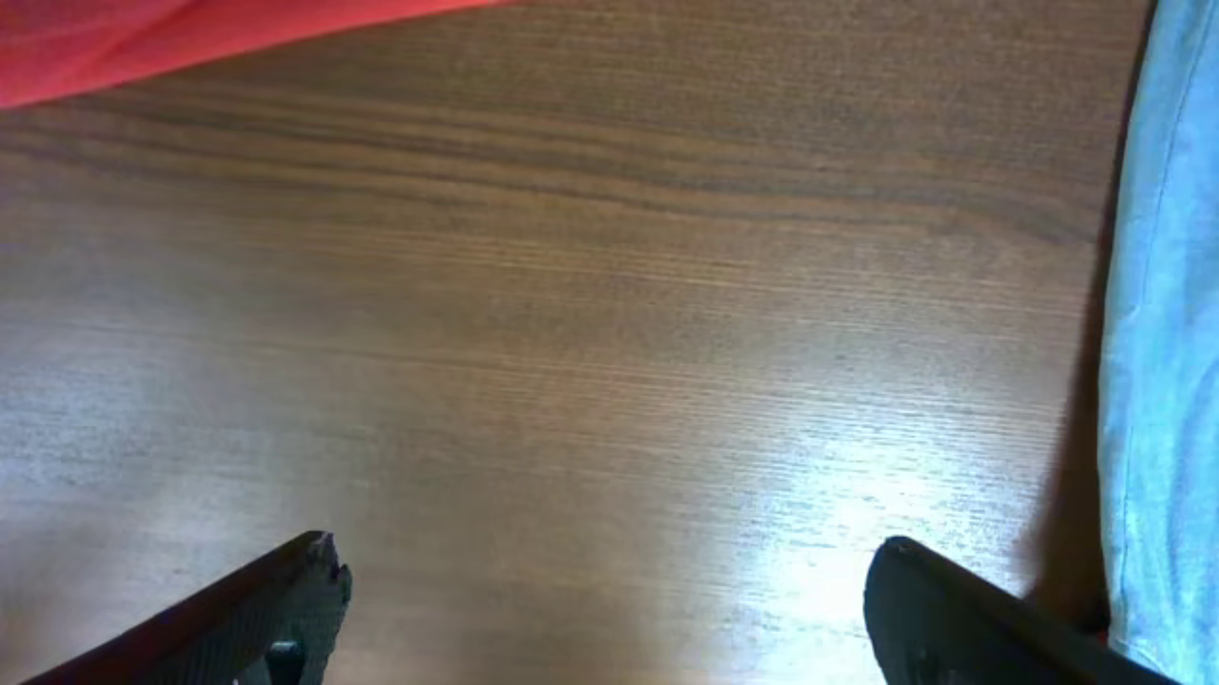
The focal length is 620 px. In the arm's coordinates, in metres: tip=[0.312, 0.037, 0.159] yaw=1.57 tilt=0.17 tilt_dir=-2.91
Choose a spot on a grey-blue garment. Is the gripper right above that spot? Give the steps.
Grey-blue garment: at (1162, 307)
Spot straight below the gripper: (621, 318)
Offset right in the picture ≈ 0.207 m
Offset up in the picture ≈ 0.011 m
Picture right, in the arm's axes = (cos(yaw), sin(yaw)) = (cos(1.57), sin(1.57)) = (0.001, 1.000)
Picture up, in the arm's axes = (-sin(yaw), cos(yaw)) = (-1.000, 0.001)
Move = offset right · picture right + offset up · picture up = 0.207 · (0.001, 1.000) + 0.011 · (-1.000, 0.001) = (-0.011, 0.207) m
New position = tip + move = (0.312, 0.037) + (-0.011, 0.207) = (0.301, 0.244) m
Length of the move = √((-0.011)² + 0.207²) = 0.207 m
Lined up (within 0.02 m)? 0.207 ≥ 0.02, so no
